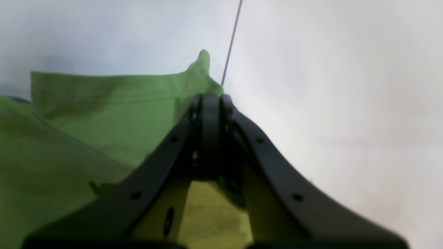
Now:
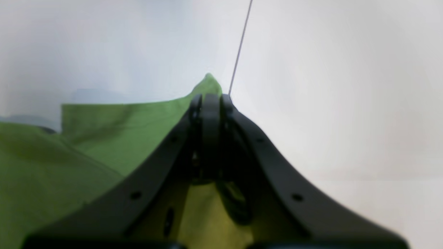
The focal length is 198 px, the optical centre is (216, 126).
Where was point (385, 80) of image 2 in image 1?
[410, 36]
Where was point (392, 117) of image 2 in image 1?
[412, 80]
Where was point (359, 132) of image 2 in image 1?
[373, 96]
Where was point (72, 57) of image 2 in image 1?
[44, 7]
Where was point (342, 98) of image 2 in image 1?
[359, 58]
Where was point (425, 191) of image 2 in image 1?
[435, 160]
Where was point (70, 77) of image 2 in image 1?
[45, 32]
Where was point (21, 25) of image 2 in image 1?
out of view
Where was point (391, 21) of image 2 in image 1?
out of view
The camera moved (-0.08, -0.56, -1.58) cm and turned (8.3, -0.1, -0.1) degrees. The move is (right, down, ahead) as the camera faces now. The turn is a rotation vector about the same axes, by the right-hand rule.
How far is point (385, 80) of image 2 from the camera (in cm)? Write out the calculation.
Match in image 1: (410, 36)
Lens distortion: small
Corrected for the turn = (410, 36) rotated by (-8.3, 0.1, 0.1) degrees = (401, 69)
Parallax in x = 401 - 385 = 16 px
Pixels from centre = 401 - 216 = 185 px
Depth = (focal length * move right - pixels from centre * move ahead) / parallax = (198 * (-0.08) - 185 * (-1.58)) / 16 = (-15.84 - (-292.3)) / 16 = 276.46 / 16 = 17.3 cm
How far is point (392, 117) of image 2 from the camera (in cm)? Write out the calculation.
Match in image 1: (412, 80)
Lens distortion: small
Corrected for the turn = (412, 80) rotated by (-8.3, 0.1, 0.1) degrees = (408, 110)
Parallax in x = 408 - 392 = 16 px
Pixels from centre = 408 - 216 = 192 px
Depth = (focal length * move right - pixels from centre * move ahead) / parallax = (198 * (-0.08) - 192 * (-1.58)) / 16 = (-15.84 - (-303.36)) / 16 = 287.52 / 16 = 18.0 cm
